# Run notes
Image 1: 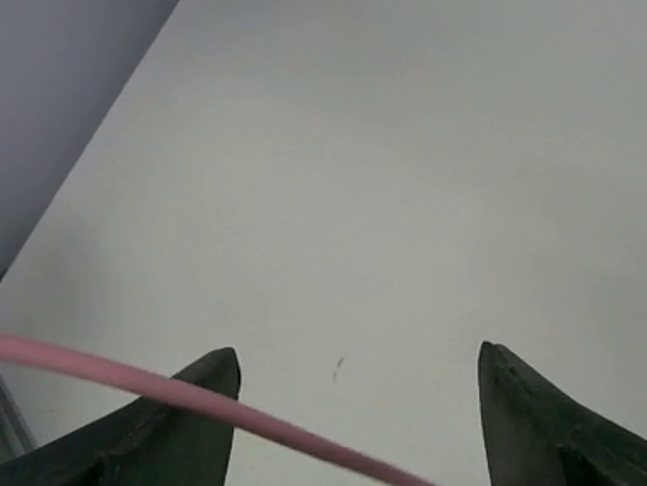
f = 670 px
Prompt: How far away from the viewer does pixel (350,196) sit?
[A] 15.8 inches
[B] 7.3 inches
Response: A

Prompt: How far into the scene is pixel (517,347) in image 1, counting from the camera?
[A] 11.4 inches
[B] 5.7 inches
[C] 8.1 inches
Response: A

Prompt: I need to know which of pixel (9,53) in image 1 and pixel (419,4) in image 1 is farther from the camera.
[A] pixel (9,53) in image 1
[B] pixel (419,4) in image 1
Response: A

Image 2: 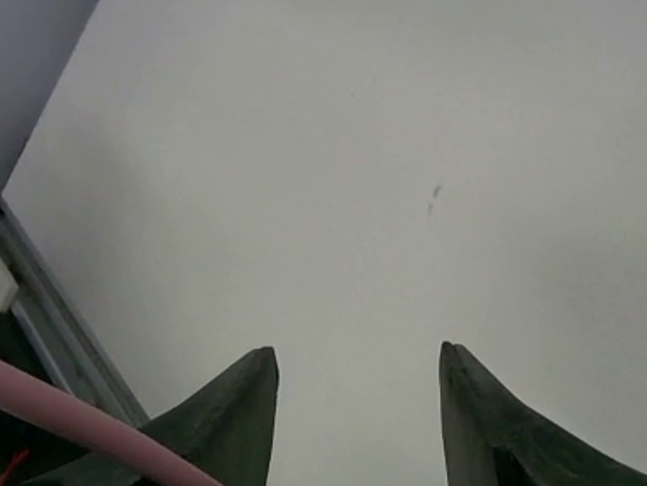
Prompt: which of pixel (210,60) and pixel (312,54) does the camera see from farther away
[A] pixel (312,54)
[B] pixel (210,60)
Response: B

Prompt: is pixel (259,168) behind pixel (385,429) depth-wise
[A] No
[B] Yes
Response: B

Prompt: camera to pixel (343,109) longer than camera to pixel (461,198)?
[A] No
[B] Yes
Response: B

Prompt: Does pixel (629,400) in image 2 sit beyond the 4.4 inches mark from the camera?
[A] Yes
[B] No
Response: A

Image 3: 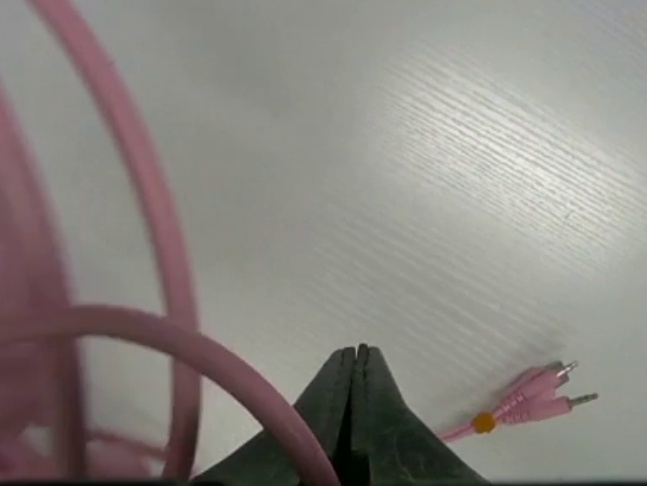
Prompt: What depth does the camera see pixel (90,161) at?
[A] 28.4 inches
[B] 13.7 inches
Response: B

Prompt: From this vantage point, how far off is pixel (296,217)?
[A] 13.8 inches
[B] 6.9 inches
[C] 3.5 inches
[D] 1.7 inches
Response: A

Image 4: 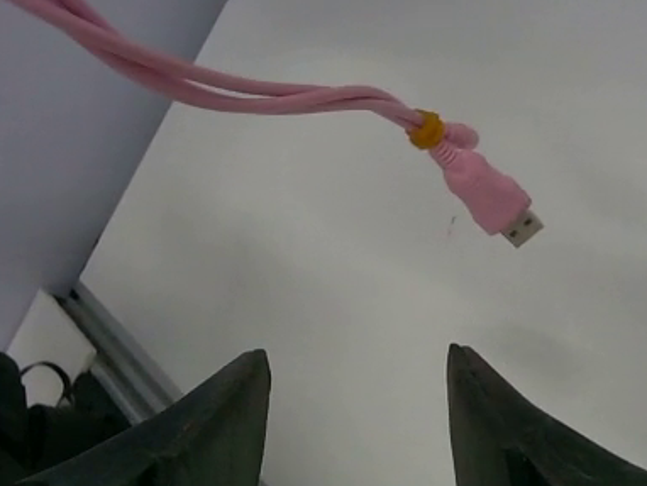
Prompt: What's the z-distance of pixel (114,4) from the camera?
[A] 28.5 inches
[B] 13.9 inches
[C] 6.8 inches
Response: A

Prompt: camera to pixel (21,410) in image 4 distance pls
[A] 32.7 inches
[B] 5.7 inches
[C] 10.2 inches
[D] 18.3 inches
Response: D

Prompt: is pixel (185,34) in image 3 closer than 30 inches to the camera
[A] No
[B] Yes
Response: B

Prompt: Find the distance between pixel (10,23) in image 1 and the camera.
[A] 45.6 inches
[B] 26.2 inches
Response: B

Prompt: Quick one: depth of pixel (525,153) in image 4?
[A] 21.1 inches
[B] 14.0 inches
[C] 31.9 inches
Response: B

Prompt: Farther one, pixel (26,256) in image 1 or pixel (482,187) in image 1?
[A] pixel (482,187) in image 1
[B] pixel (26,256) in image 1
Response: B

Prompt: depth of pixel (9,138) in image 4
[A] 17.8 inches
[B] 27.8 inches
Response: B

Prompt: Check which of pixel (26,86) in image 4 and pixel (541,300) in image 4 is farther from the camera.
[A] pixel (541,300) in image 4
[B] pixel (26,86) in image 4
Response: B

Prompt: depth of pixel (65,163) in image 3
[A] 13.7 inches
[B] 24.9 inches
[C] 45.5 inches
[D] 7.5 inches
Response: A

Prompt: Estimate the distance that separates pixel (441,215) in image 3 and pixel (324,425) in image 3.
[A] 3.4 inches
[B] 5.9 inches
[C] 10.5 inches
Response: C

